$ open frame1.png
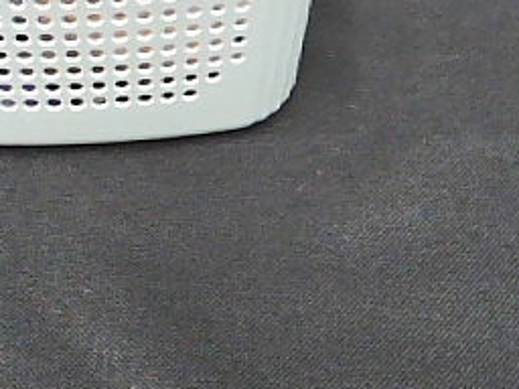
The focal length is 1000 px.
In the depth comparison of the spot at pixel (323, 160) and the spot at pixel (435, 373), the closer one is the spot at pixel (435, 373).
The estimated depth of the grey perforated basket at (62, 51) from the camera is forty-two centimetres.
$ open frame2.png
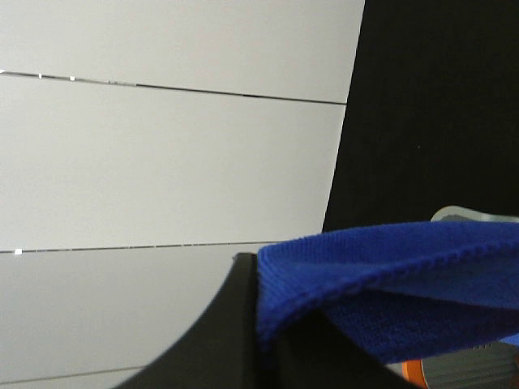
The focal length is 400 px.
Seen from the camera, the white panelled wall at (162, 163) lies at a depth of seventy-one centimetres.
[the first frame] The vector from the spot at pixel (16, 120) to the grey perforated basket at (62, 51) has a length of five centimetres.
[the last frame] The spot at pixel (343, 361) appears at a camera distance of seven centimetres.
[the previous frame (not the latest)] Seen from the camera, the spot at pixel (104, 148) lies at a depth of forty-eight centimetres.
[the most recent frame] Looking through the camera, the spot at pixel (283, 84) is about seventy-two centimetres away.
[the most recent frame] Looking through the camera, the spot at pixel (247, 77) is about seventy centimetres away.
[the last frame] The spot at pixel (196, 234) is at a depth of seventy-nine centimetres.
